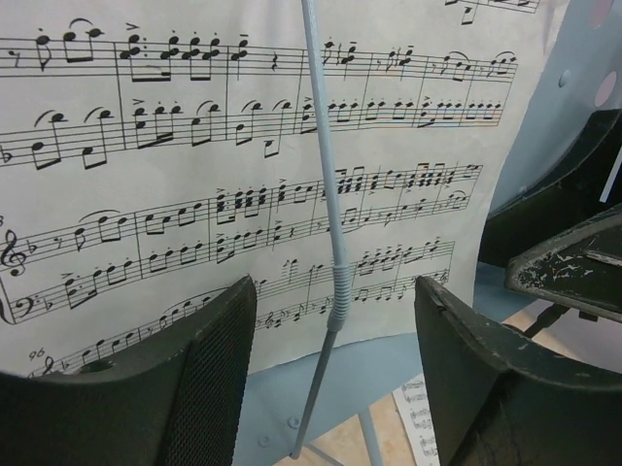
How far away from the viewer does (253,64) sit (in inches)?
4.40

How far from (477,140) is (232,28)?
4.29 inches

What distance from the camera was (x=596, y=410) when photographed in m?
0.046

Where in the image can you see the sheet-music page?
(159, 146)

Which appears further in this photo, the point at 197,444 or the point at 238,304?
the point at 238,304

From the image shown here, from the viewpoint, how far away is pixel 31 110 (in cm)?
9.2

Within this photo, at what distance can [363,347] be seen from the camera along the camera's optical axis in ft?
0.658

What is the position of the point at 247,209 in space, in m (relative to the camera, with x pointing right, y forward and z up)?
(-0.020, 0.136, 0.008)

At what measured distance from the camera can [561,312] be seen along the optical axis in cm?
66.0

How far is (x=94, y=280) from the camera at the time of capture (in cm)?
11.8

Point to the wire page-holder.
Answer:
(328,170)

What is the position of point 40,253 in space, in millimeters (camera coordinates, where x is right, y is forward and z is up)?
(-66, 106, -5)

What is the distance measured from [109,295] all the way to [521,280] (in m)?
0.155

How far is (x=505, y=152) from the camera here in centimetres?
18.1

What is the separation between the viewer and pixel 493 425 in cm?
7.6

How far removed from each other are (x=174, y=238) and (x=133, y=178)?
0.023 meters

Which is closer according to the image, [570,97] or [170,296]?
[170,296]

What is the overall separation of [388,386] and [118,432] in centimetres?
15.6

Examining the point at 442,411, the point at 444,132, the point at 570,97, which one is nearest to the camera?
the point at 442,411
